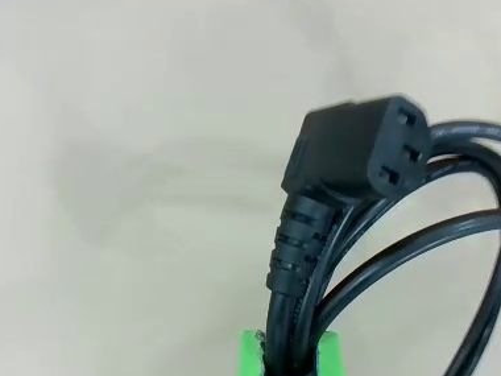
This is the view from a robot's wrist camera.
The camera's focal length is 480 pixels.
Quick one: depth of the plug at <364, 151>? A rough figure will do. The plug at <364, 151> sits about 4 inches away.
